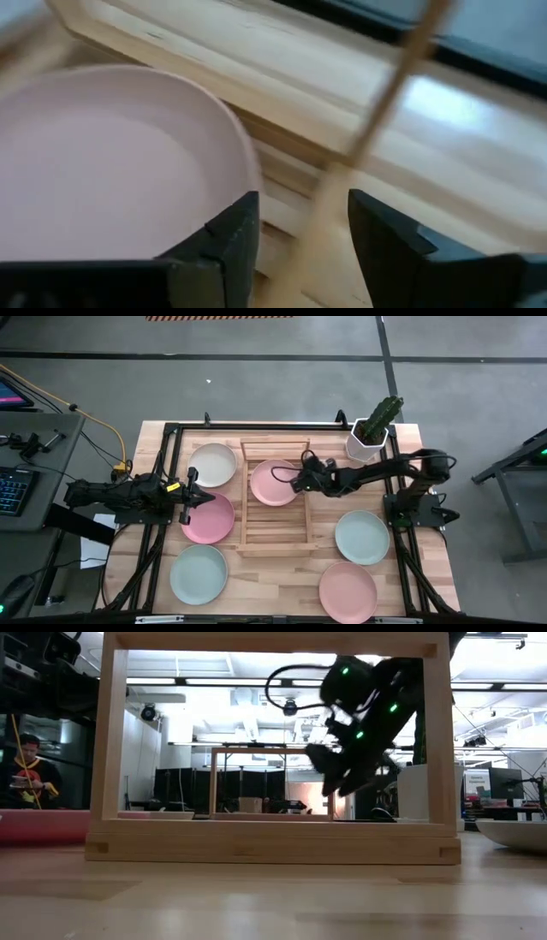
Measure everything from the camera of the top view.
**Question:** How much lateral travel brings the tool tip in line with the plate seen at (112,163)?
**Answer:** 120 millimeters to the left

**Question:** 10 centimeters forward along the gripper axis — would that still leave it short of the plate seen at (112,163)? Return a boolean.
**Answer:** False

